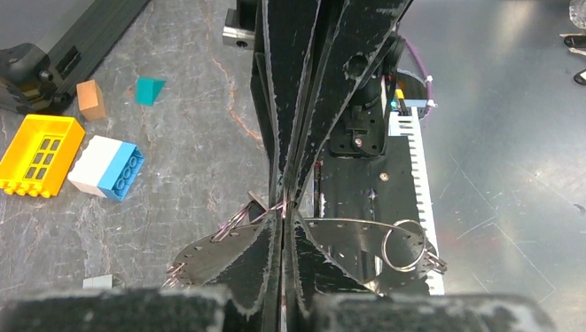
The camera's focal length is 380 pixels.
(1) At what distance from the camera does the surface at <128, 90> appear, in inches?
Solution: Approx. 21.5 in
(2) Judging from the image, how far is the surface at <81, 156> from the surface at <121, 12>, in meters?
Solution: Approx. 0.241 m
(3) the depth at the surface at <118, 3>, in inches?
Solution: Approx. 22.4 in
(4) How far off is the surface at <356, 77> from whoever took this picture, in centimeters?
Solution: Approx. 14.6 cm
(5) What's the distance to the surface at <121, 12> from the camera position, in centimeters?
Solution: Approx. 58.2 cm
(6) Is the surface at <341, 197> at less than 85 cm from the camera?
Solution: Yep
